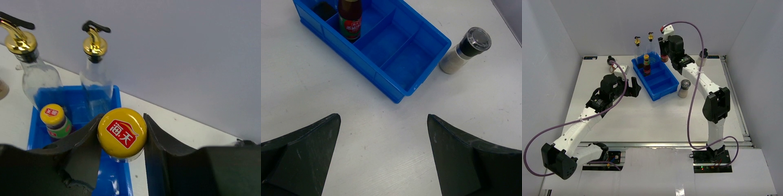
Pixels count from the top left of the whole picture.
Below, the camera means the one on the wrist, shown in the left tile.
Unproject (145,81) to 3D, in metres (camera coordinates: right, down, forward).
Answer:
(0.042, -0.052, 0.445)

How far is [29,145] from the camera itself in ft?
1.034

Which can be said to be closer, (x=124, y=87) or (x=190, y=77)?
(x=190, y=77)

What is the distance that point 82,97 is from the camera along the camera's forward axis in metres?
0.427

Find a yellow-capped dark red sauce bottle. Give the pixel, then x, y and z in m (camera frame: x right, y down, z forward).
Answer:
(122, 131), at (-0.005, 0.020, 0.105)

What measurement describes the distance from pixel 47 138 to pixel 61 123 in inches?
6.91

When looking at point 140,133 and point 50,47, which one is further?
point 50,47

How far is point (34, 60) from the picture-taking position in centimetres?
22.4

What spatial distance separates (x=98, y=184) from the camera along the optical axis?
0.068m

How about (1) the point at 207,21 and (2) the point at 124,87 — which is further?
(2) the point at 124,87

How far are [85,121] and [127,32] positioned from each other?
256 mm

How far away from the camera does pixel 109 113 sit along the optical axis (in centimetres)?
11.3

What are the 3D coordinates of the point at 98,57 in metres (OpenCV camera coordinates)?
(-0.047, -0.063, 0.235)

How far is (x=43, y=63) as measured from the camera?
0.250 m

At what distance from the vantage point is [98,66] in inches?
10.18

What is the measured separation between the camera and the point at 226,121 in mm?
472

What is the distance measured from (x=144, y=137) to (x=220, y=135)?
1.651 feet

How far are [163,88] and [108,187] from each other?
1.231 ft
